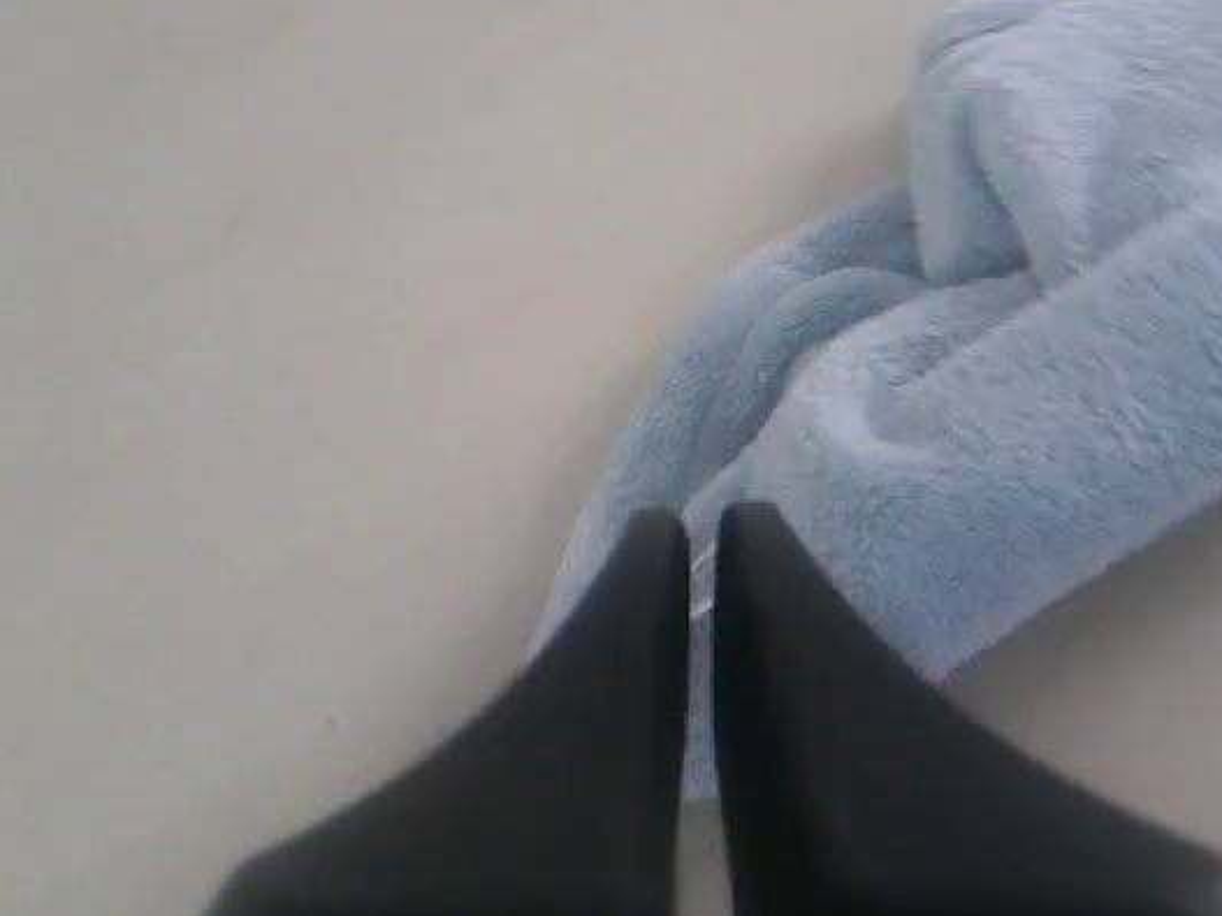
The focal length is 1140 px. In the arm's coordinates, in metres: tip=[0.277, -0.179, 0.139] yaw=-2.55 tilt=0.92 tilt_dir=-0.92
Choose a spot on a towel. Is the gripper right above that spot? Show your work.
Towel: pixel (1074, 321)
Spot straight below the gripper: (755, 854)
Offset right in the image ~ 0.074 m
Offset up in the image ~ 0.099 m
Image right, in the arm's axes = (cos(yaw), sin(yaw)) = (cos(-2.55), sin(-2.55)) = (-0.830, -0.558)
Image up, in the arm's axes = (-sin(yaw), cos(yaw)) = (0.558, -0.830)
Move = offset right * image right + offset up * image up = 0.074 * (-0.830, -0.558) + 0.099 * (0.558, -0.830) = (-0.006, -0.123) m
Target = tip + move = (0.277, -0.179) + (-0.006, -0.123) = (0.271, -0.302) m
Distance to move = sqrt((-0.006)**2 + (-0.123)**2) = 0.123 m
Lined up (within 0.02 m)? 0.123 >= 0.02, so no
